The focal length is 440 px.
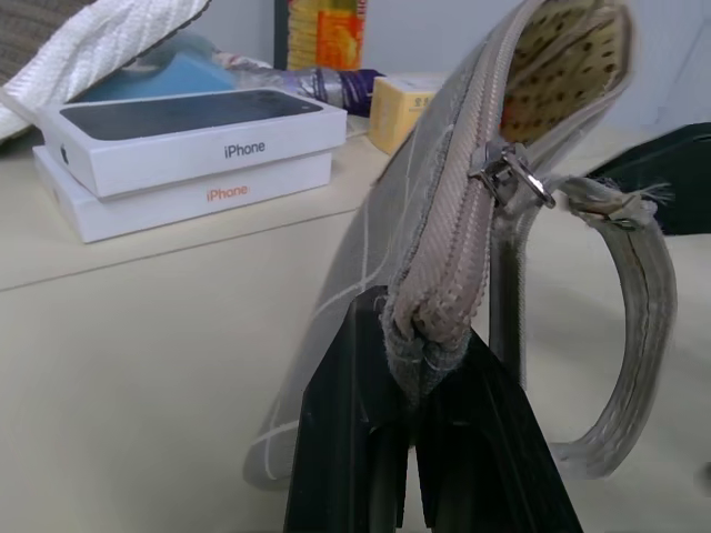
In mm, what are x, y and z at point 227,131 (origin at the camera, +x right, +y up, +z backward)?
(-78, 83, -267)

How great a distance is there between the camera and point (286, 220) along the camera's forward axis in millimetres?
291

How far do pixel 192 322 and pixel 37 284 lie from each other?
0.277ft

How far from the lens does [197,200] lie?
0.27 meters

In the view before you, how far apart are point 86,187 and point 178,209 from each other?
0.05 metres

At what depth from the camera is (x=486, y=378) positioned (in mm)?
64

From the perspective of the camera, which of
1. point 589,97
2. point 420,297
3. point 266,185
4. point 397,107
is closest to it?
point 420,297

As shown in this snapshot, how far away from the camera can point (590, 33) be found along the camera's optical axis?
11.2 cm

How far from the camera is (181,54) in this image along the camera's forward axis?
348mm

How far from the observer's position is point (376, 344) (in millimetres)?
69

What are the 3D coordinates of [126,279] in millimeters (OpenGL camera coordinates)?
(-117, -6, -224)

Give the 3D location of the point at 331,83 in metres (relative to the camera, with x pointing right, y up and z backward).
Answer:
(-0.025, 0.197, -0.468)

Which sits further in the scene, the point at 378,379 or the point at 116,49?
the point at 116,49

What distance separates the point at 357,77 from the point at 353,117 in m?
0.04

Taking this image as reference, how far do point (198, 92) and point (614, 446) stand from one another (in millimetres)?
350

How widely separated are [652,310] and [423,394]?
53 millimetres

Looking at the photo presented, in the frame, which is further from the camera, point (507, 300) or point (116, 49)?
point (116, 49)

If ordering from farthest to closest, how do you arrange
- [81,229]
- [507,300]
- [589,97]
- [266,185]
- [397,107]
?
1. [397,107]
2. [266,185]
3. [81,229]
4. [589,97]
5. [507,300]

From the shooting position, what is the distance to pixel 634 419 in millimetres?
95

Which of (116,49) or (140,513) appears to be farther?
(116,49)

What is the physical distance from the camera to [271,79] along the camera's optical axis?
0.45m

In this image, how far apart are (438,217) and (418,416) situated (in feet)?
0.10

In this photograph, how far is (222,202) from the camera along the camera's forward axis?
28.7 cm
